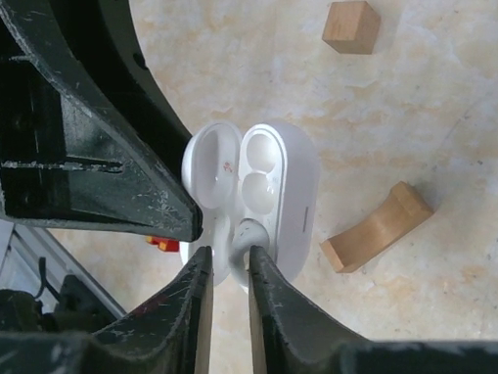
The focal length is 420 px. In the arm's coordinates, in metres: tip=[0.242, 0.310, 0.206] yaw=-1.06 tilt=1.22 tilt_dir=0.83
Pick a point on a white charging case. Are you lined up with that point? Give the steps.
White charging case: at (252, 171)
Spot straight below the gripper: (242, 256)
Offset right in the image ≈ 0.010 m
Offset up in the image ≈ 0.029 m
Image right, in the arm's axes = (cos(yaw), sin(yaw)) = (cos(-1.06), sin(-1.06)) = (0.489, -0.872)
Image up, in the arm's axes = (-sin(yaw), cos(yaw)) = (0.872, 0.489)
Move = offset right · image right + offset up · image up = 0.010 · (0.489, -0.872) + 0.029 · (0.872, 0.489) = (0.030, 0.005) m
New position = tip + move = (0.242, 0.310) + (0.030, 0.005) = (0.272, 0.315) m
Distance to move = √(0.030² + 0.005²) = 0.030 m
Lined up (within 0.02 m)? 0.030 ≥ 0.02, so no
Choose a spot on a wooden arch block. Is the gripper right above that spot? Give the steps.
Wooden arch block: at (353, 247)
Spot straight below the gripper: (242, 256)
Offset right in the image ≈ -0.036 m (measured in the arm's xy plane; from this camera angle, the point appears right of the landing spot)
Offset up in the image ≈ 0.021 m
Image right, in the arm's axes = (cos(yaw), sin(yaw)) = (cos(-1.06), sin(-1.06)) = (0.489, -0.872)
Image up, in the arm's axes = (-sin(yaw), cos(yaw)) = (0.872, 0.489)
Move = offset right · image right + offset up · image up = -0.036 · (0.489, -0.872) + 0.021 · (0.872, 0.489) = (0.001, 0.042) m
New position = tip + move = (0.242, 0.310) + (0.001, 0.042) = (0.243, 0.352) m
Distance to move = √(0.001² + 0.042²) = 0.042 m
Lined up (within 0.02 m)? 0.042 ≥ 0.02, so no
